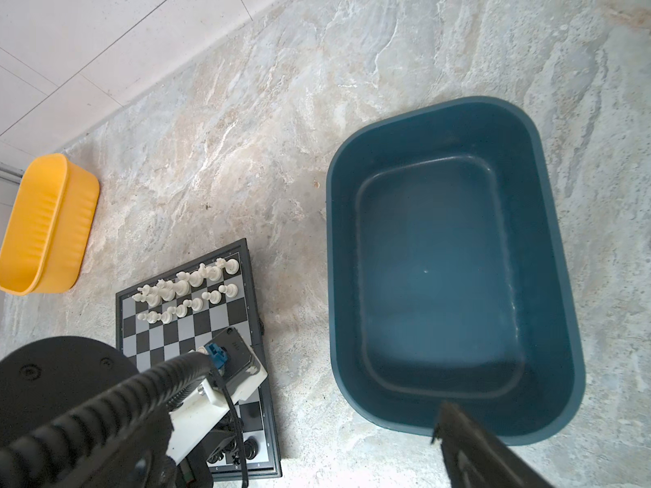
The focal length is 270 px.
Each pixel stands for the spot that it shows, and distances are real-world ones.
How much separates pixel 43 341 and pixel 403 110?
1.186ft

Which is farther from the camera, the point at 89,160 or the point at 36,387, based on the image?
the point at 89,160

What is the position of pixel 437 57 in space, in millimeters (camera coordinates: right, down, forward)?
(125, -198, 339)

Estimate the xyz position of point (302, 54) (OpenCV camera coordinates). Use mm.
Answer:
(-36, -254, 411)

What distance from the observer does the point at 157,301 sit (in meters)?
0.36

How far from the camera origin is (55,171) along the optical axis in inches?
19.62

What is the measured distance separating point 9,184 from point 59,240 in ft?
1.49

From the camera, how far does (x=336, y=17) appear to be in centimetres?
40.5

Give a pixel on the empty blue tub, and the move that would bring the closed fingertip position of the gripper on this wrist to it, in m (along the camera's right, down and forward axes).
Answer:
(432, 261), offset (0.115, -0.039, 0.194)

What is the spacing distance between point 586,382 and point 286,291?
277 mm

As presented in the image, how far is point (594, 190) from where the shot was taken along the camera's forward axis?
26.0 centimetres

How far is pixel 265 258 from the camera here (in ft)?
1.15

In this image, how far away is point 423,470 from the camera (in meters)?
0.24

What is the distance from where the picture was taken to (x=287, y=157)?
37.7 centimetres

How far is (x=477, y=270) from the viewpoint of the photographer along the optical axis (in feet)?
0.88

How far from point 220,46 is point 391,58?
1.009ft

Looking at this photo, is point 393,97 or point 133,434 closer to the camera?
point 133,434

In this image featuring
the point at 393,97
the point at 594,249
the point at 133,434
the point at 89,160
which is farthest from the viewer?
the point at 89,160
